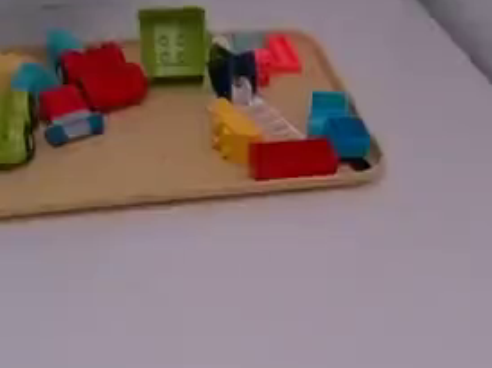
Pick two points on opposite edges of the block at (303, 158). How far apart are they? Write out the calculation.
Actual size: about 6.8 cm
Opposite edges: (249, 162), (337, 156)
Size in the image = sqrt((337 - 249)^2 + (162 - 156)^2) = 88 px
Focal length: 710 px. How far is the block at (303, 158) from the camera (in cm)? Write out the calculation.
Depth = focal length * actual size / size in the image = 710 * 6.8 / 88 = 54.9 cm
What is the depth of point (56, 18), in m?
0.794
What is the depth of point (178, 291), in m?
0.459
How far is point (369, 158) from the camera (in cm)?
56.5
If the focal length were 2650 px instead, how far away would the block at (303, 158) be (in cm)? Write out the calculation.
Depth = focal length * actual size / size in the image = 2650 * 6.8 / 88 = 204.8 cm
